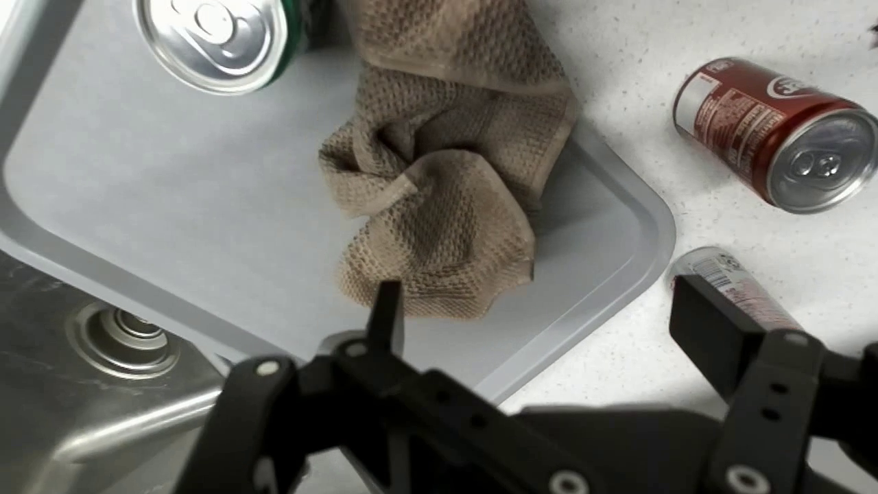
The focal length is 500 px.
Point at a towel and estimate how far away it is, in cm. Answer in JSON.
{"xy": [437, 160], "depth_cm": 28.5}
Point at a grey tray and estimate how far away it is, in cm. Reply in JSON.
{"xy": [169, 208], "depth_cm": 33.4}
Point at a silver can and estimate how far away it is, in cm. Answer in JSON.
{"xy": [708, 263], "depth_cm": 37.8}
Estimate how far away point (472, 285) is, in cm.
32.9
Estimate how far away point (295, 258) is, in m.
0.361
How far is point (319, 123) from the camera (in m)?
0.311
